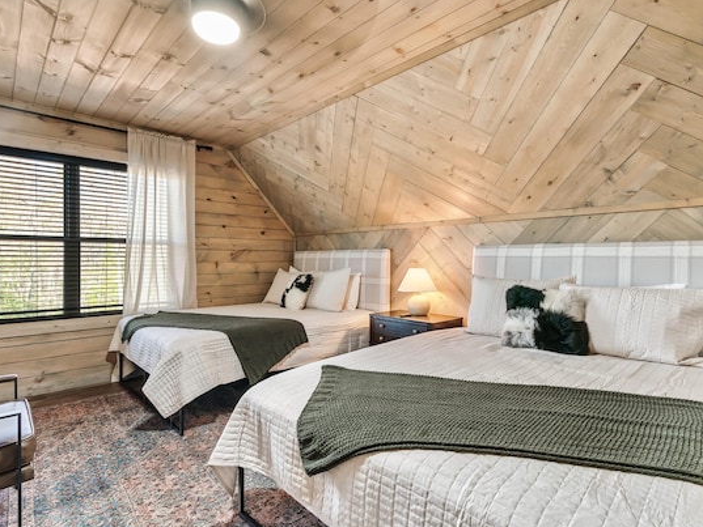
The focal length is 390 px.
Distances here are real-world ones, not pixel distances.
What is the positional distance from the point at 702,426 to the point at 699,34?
150cm

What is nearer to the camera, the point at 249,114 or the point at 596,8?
the point at 596,8

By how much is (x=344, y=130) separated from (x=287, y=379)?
2.14 metres

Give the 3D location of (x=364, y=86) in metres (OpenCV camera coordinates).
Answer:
(0.09, -1.19, 2.64)

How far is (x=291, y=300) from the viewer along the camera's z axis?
3841 mm

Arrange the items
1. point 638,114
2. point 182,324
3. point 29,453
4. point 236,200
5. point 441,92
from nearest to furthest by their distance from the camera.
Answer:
point 29,453 < point 638,114 < point 441,92 < point 182,324 < point 236,200

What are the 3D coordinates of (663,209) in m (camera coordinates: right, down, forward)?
(1.82, -0.31, 2.30)

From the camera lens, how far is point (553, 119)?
7.17 feet

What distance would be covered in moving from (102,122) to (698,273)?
14.5 ft

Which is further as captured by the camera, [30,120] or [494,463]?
[30,120]

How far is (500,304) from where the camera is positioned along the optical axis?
8.29 feet

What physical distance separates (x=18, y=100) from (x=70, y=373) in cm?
220

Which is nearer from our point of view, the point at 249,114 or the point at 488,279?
the point at 488,279

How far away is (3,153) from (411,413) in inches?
142

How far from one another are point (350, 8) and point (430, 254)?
2117mm

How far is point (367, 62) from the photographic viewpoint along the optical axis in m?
2.34

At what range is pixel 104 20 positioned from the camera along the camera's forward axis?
198 cm

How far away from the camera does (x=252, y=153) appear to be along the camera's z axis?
13.3ft

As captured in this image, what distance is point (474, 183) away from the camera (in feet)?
9.38

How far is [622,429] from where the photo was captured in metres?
1.14

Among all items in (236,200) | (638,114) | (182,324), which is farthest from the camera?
(236,200)

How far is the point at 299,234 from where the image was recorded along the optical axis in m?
4.85

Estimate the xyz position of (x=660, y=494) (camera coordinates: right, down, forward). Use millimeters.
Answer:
(666, 500, 848)
